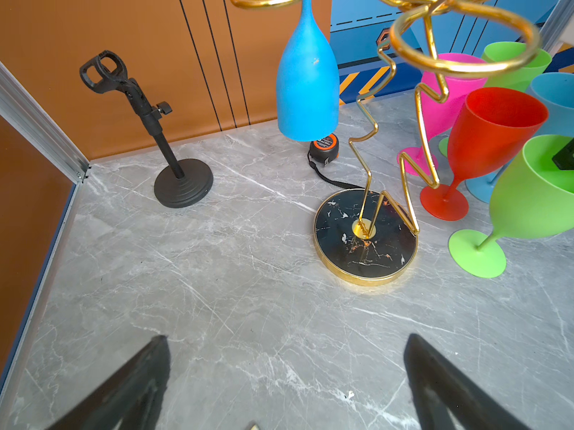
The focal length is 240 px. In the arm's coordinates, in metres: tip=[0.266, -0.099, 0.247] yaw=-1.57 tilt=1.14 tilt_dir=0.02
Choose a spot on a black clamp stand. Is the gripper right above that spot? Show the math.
Black clamp stand: pixel (185, 180)
Where the gripper would land: (299, 392)
Gap right in the picture ≈ -0.206 m
Gap up in the picture ≈ 0.307 m
Picture right, in the arm's axes = (cos(yaw), sin(yaw)) = (cos(-1.57), sin(-1.57)) = (0.001, -1.000)
Picture up, in the arm's axes = (-sin(yaw), cos(yaw)) = (1.000, 0.001)
Move = gap right × picture right + gap up × picture up = -0.206 × (0.001, -1.000) + 0.307 × (1.000, 0.001) = (0.307, 0.206) m
Goal = tip + move = (0.266, -0.099) + (0.307, 0.206) = (0.573, 0.107) m
Length of the move = √(0.307² + 0.206²) = 0.370 m
Lined up (within 0.02 m)? 0.370 ≥ 0.02, so no
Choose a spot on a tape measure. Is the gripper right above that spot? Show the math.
Tape measure: pixel (323, 151)
Where the gripper would land: (299, 392)
Gap right in the picture ≈ 0.056 m
Gap up in the picture ≈ 0.349 m
Picture right, in the arm's axes = (cos(yaw), sin(yaw)) = (cos(-1.57), sin(-1.57)) = (0.001, -1.000)
Picture up, in the arm's axes = (-sin(yaw), cos(yaw)) = (1.000, 0.001)
Move = gap right × picture right + gap up × picture up = 0.056 × (0.001, -1.000) + 0.349 × (1.000, 0.001) = (0.349, -0.056) m
Goal = tip + move = (0.266, -0.099) + (0.349, -0.056) = (0.615, -0.155) m
Length of the move = √(0.349² + (-0.056)²) = 0.353 m
Lined up (within 0.02 m)? 0.353 ≥ 0.02, so no
